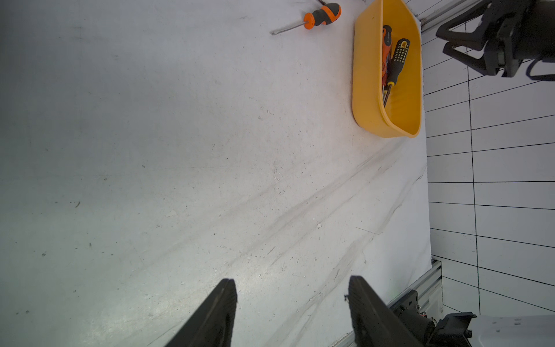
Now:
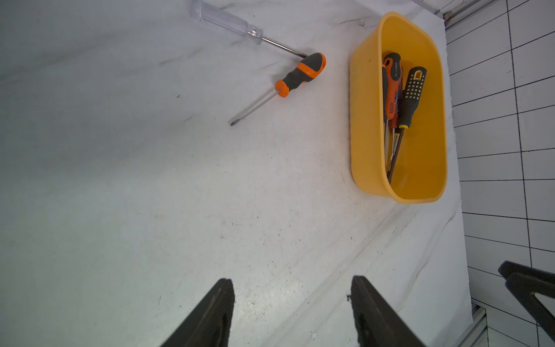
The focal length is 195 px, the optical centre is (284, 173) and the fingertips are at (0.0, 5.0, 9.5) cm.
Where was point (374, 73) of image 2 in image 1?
[376, 29]
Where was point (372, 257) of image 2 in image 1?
[362, 182]
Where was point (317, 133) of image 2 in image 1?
[329, 68]
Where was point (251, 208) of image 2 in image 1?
[281, 105]
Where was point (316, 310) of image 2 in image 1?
[321, 206]
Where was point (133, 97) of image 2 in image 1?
out of view
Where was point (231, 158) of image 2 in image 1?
[270, 60]
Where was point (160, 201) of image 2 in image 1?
[219, 71]
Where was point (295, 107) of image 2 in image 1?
[315, 42]
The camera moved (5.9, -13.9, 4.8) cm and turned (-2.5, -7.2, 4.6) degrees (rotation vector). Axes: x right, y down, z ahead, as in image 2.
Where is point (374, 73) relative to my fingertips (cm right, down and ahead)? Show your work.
In image 1: (376, 29)
Lens distortion: small
With the camera's turn undone = (376, 29) rotated by (2.5, 7.2, -4.6) degrees = (398, -4)
Shift in y = -4 - 73 = -77 px
Pixels from centre = -4 - 173 = -177 px
Depth = (focal length * move down - pixels from centre * move ahead) / shift = (195 * (-13.9) - (-177) * 4.8) / (-77) = (-2710.5 - (-849.6)) / (-77) = -1860.9 / (-77) = 24.2 cm
Right of the camera ≈ 11.0 cm
Down from the camera ≈ -11.6 cm
Offset = (right, down, depth) - fingertips = (11.0, -11.6, 24.2) - (0.0, 5.0, 9.5) = (11.0, -16.6, 14.7) cm
Is that point where the fingertips would close? no
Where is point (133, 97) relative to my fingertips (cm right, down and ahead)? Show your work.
In image 1: out of view, so can't triangulate
Depth ≈ 17.2 cm
Right of the camera ≈ -13.4 cm
Down from the camera ≈ -6.3 cm
Offset = (right, down, depth) - fingertips = (-13.4, -6.3, 17.2) - (0.0, 5.0, 9.5) = (-13.4, -11.3, 7.7) cm
Is that point where the fingertips would close? no
